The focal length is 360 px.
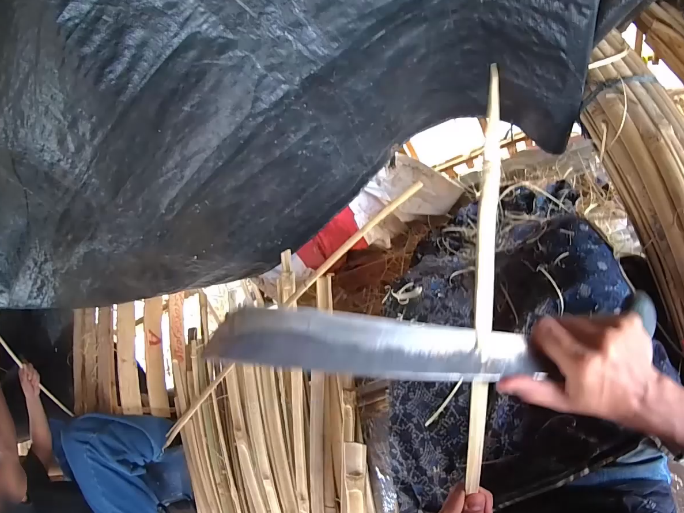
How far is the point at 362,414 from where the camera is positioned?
60.7cm

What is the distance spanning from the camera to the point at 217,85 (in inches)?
17.92

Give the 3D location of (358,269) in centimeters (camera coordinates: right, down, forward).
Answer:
(5.4, 4.4, 117.5)

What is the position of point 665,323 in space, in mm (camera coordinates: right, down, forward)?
(490, 101, 369)

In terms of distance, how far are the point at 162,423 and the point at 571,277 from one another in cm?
112.2

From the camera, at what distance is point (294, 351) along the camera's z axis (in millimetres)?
244

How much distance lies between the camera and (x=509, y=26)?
1.449ft

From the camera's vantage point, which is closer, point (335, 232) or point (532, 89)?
point (532, 89)

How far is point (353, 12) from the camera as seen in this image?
40.9 cm

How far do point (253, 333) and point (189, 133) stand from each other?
1.280 feet

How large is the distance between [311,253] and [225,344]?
30.62 inches

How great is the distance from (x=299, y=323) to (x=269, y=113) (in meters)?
0.387

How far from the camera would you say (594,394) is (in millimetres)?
202

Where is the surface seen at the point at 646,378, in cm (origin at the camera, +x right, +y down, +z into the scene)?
(24.0, 10.0, 19.5)

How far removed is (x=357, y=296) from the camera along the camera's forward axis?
1191mm

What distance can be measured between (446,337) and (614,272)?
0.350 m

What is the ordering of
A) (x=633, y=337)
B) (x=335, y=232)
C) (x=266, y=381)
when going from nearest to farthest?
1. (x=633, y=337)
2. (x=266, y=381)
3. (x=335, y=232)

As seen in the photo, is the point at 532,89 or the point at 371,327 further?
the point at 532,89

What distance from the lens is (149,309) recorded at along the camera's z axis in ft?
3.342

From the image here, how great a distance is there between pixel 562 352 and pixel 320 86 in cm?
48.5

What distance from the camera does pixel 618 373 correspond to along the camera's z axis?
0.646 feet

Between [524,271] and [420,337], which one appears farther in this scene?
[524,271]

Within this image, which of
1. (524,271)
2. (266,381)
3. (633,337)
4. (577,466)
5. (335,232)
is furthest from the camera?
(335,232)
